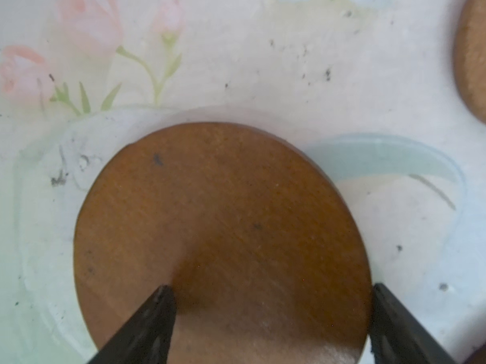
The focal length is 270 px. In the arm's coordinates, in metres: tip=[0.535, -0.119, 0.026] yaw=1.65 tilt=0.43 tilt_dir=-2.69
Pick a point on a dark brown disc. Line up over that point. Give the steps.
Dark brown disc: pixel (222, 208)
Spot straight below the gripper: (270, 304)
Offset right in the picture ≈ -0.015 m
Offset up in the picture ≈ 0.032 m
Picture right, in the arm's axes = (cos(yaw), sin(yaw)) = (cos(1.65), sin(1.65)) = (-0.079, 0.997)
Picture up, in the arm's axes = (-sin(yaw), cos(yaw)) = (-0.997, -0.079)
Move = offset right × picture right + offset up × picture up = -0.015 × (-0.079, 0.997) + 0.032 × (-0.997, -0.079) = (-0.031, -0.017) m
Target = tip + move = (0.535, -0.119) + (-0.031, -0.017) = (0.504, -0.136) m
Length of the move = √((-0.031)² + (-0.017)²) = 0.035 m
Lined up before the move (within 0.02 m)? 0.035 ≥ 0.02, so no
